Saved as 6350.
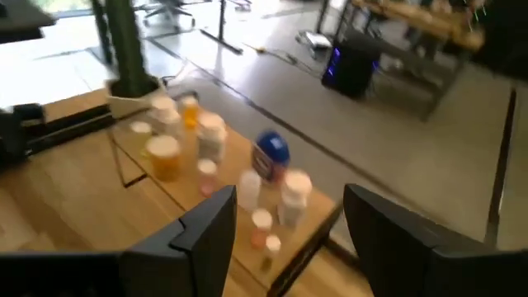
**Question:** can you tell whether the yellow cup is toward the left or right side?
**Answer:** left

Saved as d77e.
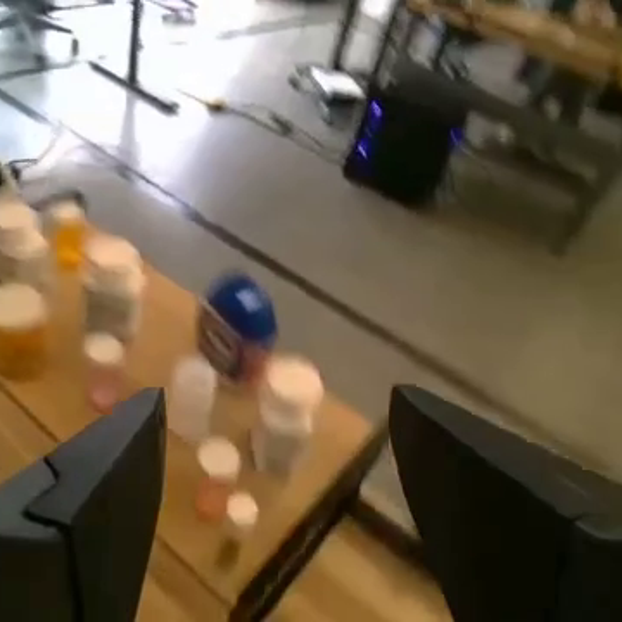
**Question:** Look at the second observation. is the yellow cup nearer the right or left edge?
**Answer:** left

